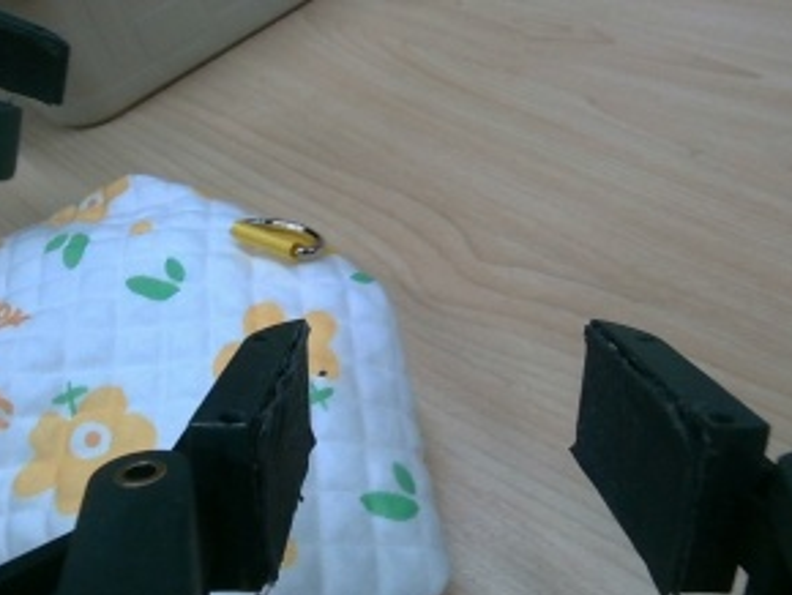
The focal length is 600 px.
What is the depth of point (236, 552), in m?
0.073
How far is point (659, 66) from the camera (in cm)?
28.1
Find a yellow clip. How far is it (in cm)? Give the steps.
Position in the image: (288, 238)
Endpoints: (237, 222), (320, 249)
Size in the image = √((320 − 237)² + (249 − 222)²) = 87 px
Real size ≈ 2.3 cm
Distance = focal length × real size / size in the image = 600 × 2.3 / 87 = 15.9 cm
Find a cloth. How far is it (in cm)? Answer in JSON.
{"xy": [45, 347], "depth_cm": 14.1}
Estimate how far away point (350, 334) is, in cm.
14.7
